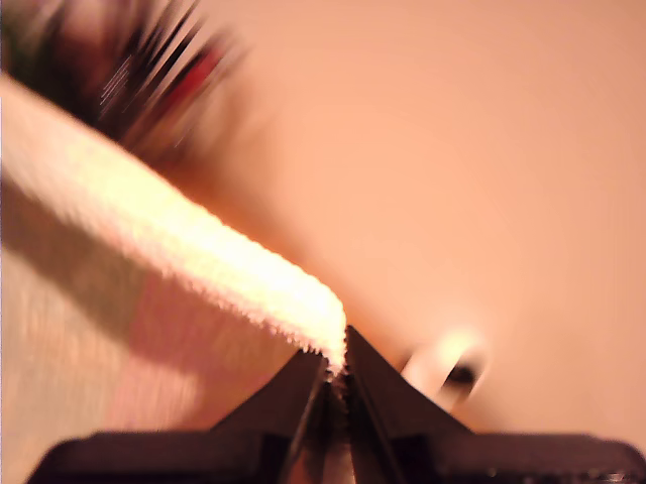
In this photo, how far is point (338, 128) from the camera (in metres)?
0.43

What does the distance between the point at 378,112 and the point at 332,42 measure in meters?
0.08

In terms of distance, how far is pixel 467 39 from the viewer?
392 millimetres

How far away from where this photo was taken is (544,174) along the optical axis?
0.38 meters

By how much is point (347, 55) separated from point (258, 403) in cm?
39.6

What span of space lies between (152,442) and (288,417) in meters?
0.03

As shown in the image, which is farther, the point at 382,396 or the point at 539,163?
the point at 539,163

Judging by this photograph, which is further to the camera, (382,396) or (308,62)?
(308,62)

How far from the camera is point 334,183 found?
43.8 centimetres

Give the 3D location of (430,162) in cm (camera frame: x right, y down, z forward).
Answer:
(9.0, -7.1, 40.9)

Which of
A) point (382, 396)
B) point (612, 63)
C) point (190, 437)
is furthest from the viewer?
point (612, 63)

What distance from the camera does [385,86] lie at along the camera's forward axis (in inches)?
16.42

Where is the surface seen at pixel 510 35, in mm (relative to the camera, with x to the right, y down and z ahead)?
(149, -171, 382)

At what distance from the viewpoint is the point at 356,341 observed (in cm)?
11.8

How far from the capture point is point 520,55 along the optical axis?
0.38 m

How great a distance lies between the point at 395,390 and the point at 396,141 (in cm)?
34.9

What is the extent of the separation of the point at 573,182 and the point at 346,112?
0.667ft

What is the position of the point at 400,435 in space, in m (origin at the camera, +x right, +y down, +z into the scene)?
(0.012, 0.032, 0.077)

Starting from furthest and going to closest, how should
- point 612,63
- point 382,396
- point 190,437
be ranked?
point 612,63
point 382,396
point 190,437

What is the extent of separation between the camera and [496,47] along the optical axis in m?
0.39

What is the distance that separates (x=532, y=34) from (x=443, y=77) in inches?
2.95

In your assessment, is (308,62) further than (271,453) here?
Yes

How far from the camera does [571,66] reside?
0.37 metres
